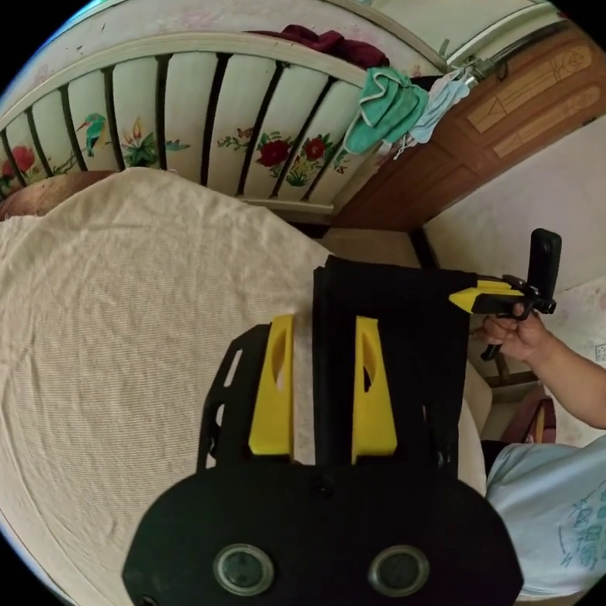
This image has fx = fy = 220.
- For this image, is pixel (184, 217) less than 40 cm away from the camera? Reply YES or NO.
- YES
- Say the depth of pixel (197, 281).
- Estimated at 13.5 cm.
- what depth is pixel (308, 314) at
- 15.8 cm from the camera.
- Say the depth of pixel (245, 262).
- Its depth is about 15.1 cm.
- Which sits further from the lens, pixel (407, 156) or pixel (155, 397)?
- That's pixel (407, 156).
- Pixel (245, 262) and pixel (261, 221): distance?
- 4.1 cm
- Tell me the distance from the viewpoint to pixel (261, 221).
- Looks like 16.8 cm.
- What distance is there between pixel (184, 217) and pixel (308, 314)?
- Approximately 11.9 cm.
